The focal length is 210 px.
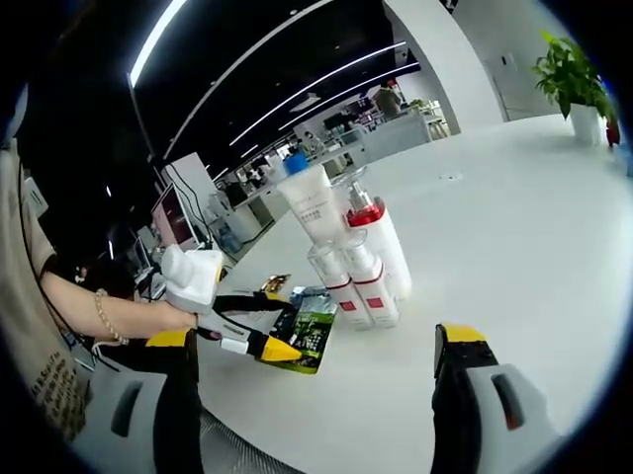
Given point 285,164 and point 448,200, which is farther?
point 285,164

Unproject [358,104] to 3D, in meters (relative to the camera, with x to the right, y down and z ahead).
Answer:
(1.020, -3.109, 4.112)

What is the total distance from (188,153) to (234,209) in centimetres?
213.5

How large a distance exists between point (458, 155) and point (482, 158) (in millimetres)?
115

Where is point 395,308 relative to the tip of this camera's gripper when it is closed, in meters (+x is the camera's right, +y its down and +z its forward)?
(0.074, 0.022, 0.073)

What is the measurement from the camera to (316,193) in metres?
0.214

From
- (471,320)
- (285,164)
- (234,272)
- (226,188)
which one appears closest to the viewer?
(471,320)

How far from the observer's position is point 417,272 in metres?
0.263

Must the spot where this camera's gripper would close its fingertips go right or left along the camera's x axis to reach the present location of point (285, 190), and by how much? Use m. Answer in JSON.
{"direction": "left", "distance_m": 0.044}

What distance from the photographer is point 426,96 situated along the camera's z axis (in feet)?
11.874

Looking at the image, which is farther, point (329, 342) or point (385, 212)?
point (329, 342)

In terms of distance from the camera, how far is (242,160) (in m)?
4.891

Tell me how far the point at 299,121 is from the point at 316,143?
0.769 metres

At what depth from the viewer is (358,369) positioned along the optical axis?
185mm

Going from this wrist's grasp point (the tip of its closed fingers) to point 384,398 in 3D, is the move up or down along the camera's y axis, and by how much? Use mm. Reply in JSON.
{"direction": "down", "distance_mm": 96}

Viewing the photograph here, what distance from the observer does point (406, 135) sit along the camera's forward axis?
1.031 meters

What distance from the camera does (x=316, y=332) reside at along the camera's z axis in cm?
26.0

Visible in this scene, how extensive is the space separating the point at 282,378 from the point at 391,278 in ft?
0.600

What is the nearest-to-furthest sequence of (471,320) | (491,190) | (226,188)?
(471,320) → (491,190) → (226,188)

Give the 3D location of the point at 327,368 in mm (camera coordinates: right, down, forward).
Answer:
(15, 153, 204)

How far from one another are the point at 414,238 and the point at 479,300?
17.5 centimetres

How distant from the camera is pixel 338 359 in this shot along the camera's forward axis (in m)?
0.208

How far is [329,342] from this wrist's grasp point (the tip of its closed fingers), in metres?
0.135

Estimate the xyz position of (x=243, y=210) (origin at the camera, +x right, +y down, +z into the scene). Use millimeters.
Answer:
(-1309, -466, 3654)

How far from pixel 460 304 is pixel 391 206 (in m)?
0.333

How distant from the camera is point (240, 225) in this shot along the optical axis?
3.612 metres

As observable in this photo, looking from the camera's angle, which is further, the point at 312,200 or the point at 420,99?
the point at 420,99
